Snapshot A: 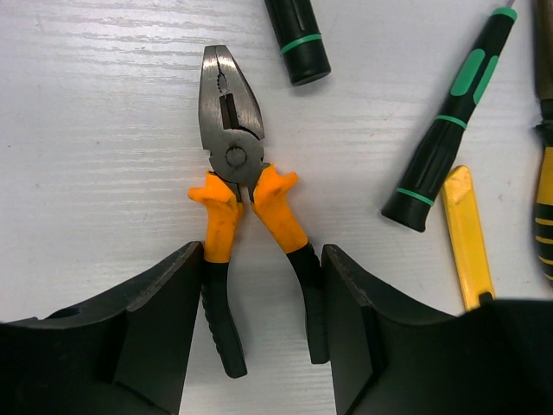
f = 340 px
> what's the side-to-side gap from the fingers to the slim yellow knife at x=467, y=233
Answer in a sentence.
To line the gripper up with the slim yellow knife at x=467, y=233, it needs to move 9.5 cm to the right.
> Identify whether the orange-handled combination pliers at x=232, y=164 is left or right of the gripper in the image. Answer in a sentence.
To center on the orange-handled combination pliers at x=232, y=164, the arm must translate left.
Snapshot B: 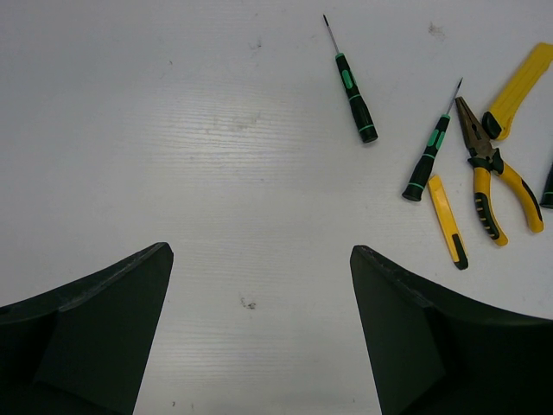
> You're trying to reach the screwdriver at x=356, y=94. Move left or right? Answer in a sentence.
The lateral correction needed for the screwdriver at x=356, y=94 is to the right.
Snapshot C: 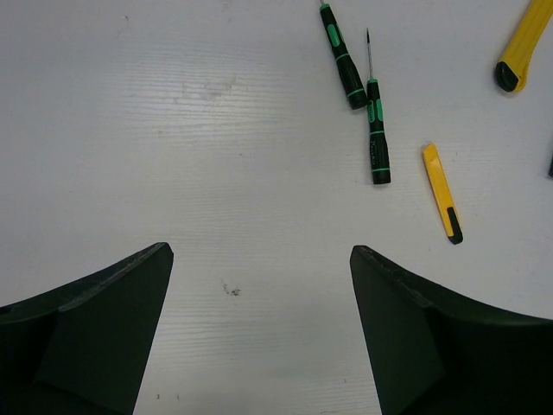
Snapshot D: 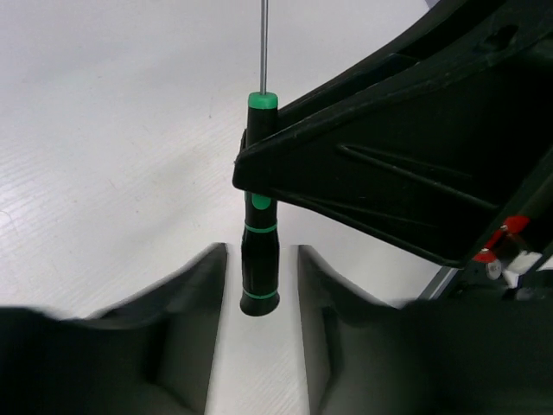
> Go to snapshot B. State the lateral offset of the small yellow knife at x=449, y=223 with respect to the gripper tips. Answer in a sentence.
The lateral offset of the small yellow knife at x=449, y=223 from the gripper fingertips is 18.8 cm to the right.
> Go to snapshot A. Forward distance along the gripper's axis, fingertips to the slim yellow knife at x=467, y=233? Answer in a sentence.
The fingertips would draw level with the slim yellow knife at x=467, y=233 after a forward move of 1.0 cm.
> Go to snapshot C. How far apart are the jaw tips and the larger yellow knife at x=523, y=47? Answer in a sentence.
The distance separating the larger yellow knife at x=523, y=47 from the fingertips is 34.2 cm.
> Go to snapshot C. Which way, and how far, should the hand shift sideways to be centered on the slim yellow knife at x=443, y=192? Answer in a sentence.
The lateral shift required before the jaws line up with the slim yellow knife at x=443, y=192 is 16.9 cm to the right.
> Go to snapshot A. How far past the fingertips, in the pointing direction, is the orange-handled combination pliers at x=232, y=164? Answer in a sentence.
Only counting the approach direction, the orange-handled combination pliers at x=232, y=164 are forward of the fingertip plane by 1.6 cm.
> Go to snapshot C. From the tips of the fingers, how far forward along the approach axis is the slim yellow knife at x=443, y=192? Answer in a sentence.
Moving straight along its axis, the tool tip reaches the level of the slim yellow knife at x=443, y=192 after 14.0 cm.
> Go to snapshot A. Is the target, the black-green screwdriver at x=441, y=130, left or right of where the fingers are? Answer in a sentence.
To bring the tool in line with the black-green screwdriver at x=441, y=130, nudge it right.
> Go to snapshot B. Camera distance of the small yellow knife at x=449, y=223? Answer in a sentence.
As far as I can tell, the small yellow knife at x=449, y=223 is 34.7 cm from the camera.
